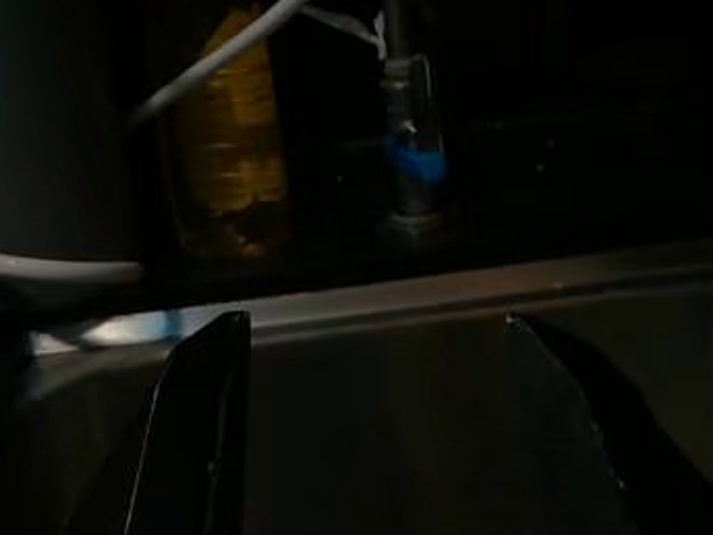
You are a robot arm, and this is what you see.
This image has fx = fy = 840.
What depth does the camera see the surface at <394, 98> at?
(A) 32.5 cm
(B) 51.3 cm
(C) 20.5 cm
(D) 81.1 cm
B

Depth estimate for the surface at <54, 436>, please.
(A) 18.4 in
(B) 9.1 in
A

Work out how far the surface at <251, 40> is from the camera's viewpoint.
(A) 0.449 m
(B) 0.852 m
A

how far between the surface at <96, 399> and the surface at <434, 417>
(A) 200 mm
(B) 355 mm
A

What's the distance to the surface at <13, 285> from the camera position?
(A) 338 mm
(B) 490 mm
B

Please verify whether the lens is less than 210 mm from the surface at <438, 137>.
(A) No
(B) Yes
A

